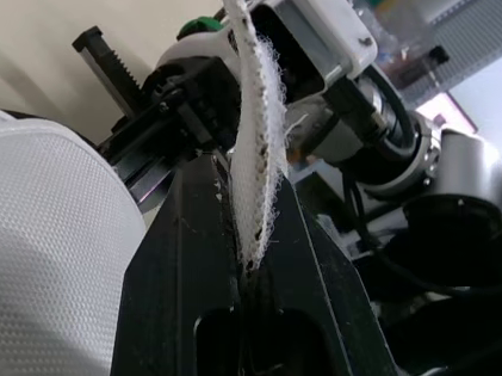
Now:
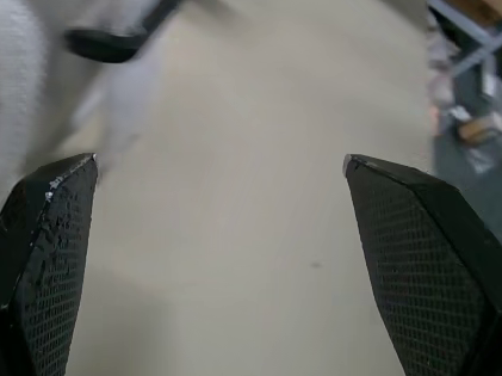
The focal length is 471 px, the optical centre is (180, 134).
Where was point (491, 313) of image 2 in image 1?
on the gripper
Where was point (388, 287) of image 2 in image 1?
on the gripper
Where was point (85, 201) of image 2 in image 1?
on the gripper
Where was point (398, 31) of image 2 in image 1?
hidden
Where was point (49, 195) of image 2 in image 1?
on the gripper
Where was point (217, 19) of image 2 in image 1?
hidden
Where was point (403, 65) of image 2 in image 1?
hidden
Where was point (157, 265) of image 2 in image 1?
out of view
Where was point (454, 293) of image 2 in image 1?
on the gripper
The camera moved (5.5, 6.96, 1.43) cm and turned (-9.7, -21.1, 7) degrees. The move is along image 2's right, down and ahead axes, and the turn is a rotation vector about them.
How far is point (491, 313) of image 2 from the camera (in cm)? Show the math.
Match in image 1: it moves with the camera, so can't triangulate
Depth ≈ 5.7 cm
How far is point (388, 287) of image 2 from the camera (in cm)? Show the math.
Match in image 1: it moves with the camera, so can't triangulate
Depth ≈ 8.3 cm
